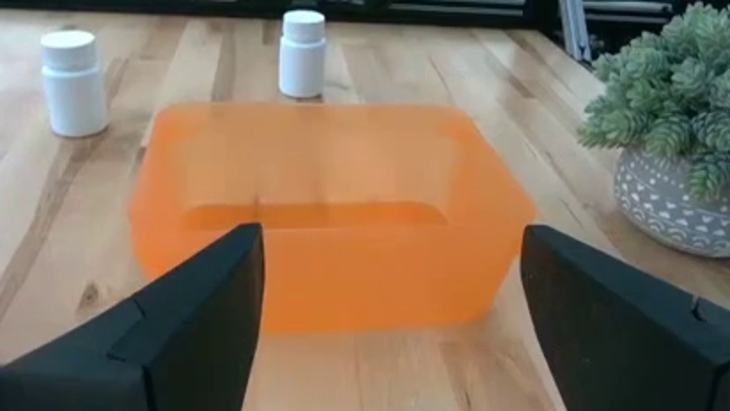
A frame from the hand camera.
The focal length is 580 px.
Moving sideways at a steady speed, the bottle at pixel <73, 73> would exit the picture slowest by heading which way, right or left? right
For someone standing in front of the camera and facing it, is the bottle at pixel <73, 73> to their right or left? right
